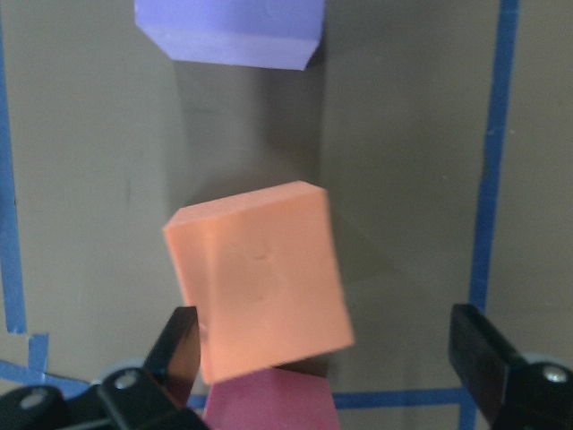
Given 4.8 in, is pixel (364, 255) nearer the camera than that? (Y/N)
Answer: N
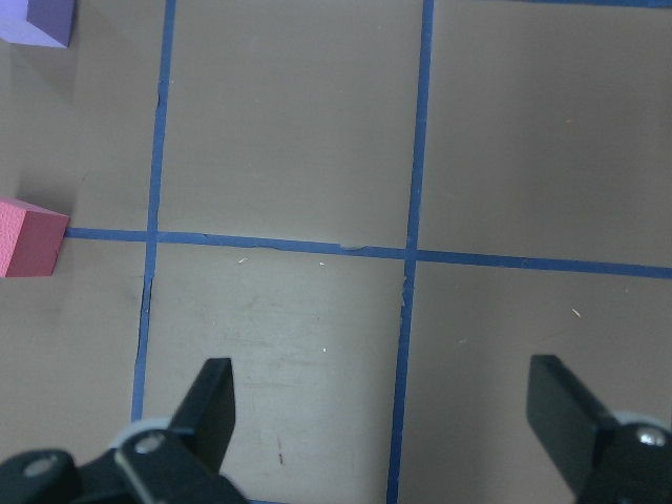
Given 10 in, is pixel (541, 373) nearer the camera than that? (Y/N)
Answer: Y
